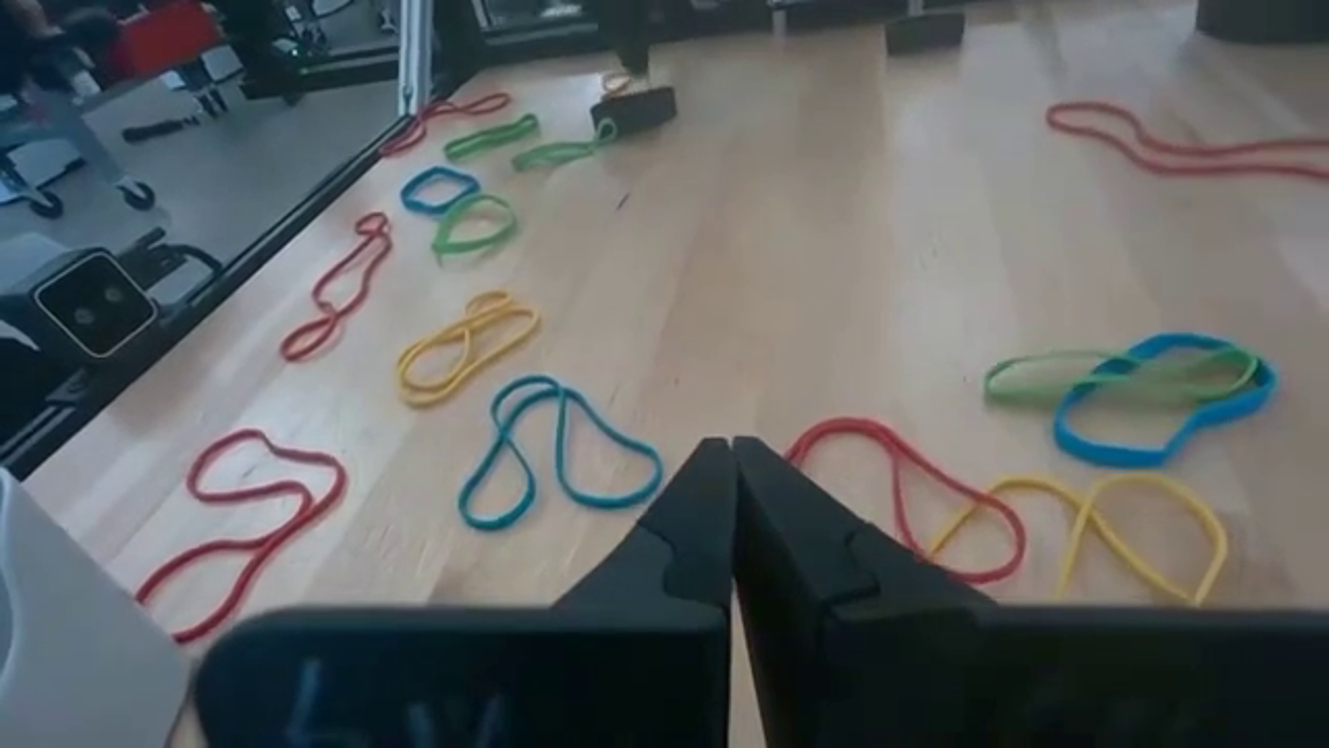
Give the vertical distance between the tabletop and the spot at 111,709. 2.7 cm
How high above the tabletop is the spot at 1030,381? 0.0 cm
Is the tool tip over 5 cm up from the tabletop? Yes
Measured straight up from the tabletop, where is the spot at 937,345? 0.0 cm
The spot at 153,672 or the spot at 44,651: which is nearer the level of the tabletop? The spot at 153,672
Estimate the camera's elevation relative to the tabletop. 17.9 cm
